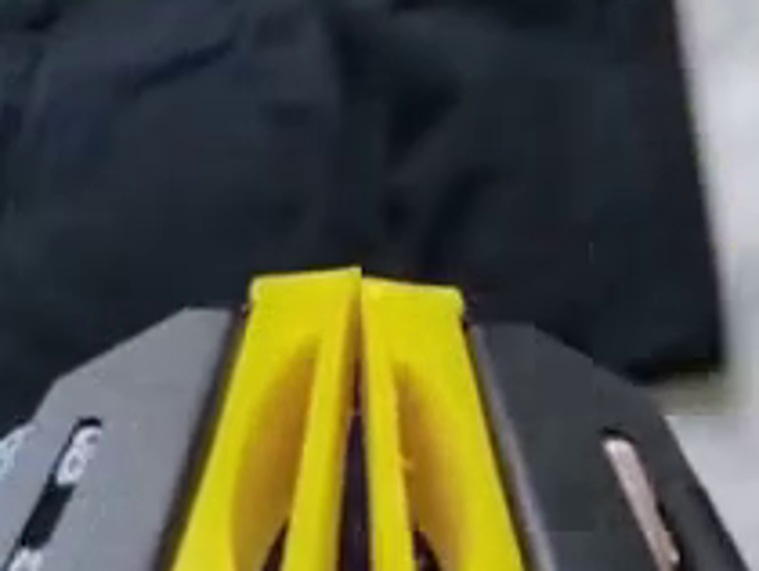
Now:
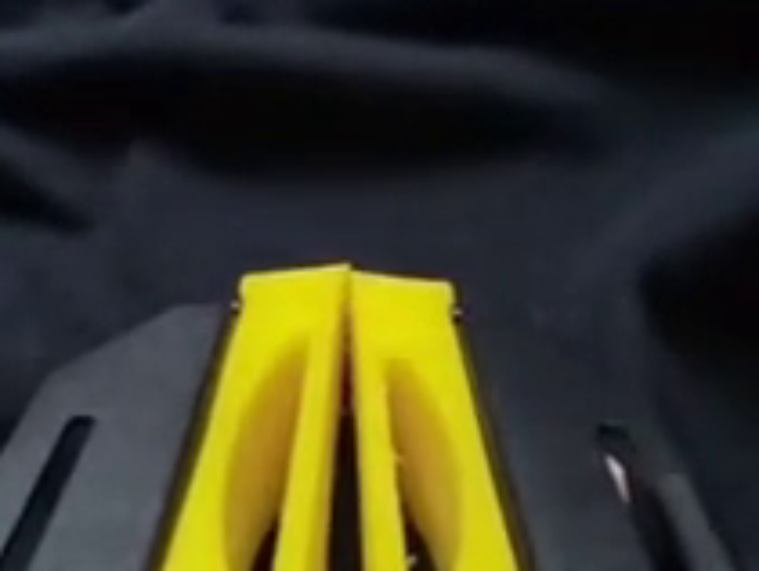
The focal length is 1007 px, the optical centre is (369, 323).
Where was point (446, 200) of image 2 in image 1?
out of view
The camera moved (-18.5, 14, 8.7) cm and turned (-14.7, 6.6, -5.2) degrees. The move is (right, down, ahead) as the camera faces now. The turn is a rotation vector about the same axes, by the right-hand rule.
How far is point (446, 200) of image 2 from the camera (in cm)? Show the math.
Match in image 1: out of view, so can't triangulate
Depth by eye ≈ 18.2 cm
